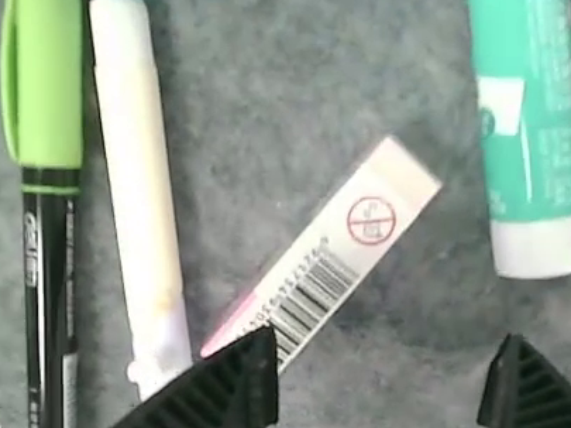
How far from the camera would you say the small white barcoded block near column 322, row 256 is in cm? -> The camera is 14.2 cm from the small white barcoded block near column 322, row 256.
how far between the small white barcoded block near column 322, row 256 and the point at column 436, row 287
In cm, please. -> Best guess: 3.0 cm.
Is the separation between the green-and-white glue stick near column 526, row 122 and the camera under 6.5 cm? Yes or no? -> No.
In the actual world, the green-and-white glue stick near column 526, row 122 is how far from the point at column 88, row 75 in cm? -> ~9.4 cm
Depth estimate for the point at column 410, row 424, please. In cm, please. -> Maybe 15.4 cm.
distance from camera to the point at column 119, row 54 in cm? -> 13.4 cm, roughly.
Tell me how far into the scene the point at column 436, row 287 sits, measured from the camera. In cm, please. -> Depth: 15.0 cm.
